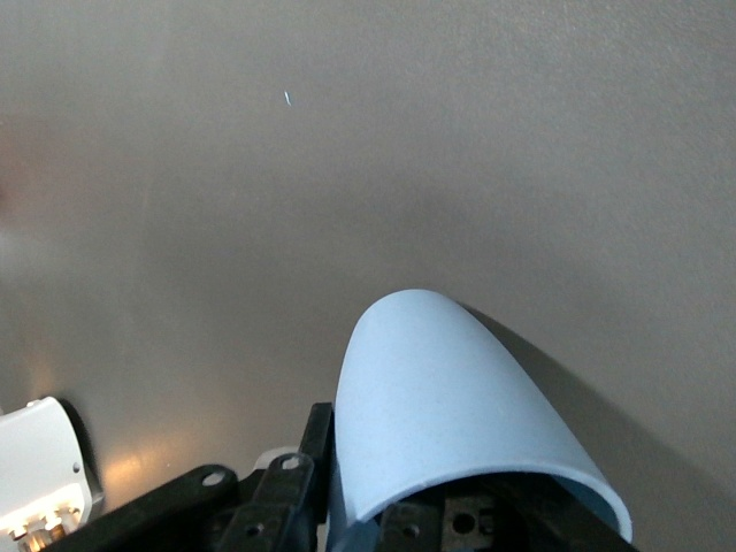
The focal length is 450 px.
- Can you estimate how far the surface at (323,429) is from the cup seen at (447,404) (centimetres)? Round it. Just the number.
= 5
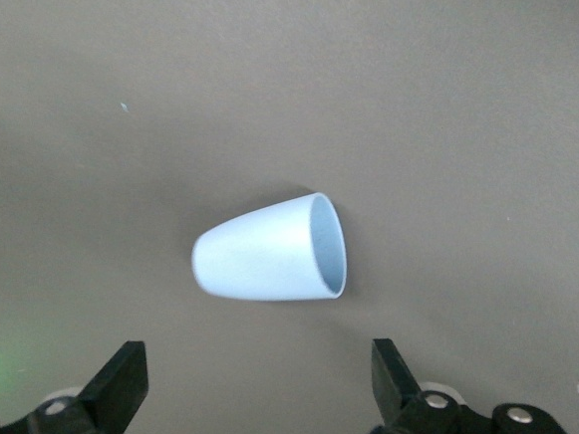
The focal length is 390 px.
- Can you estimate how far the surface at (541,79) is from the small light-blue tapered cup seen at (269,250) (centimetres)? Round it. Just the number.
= 22
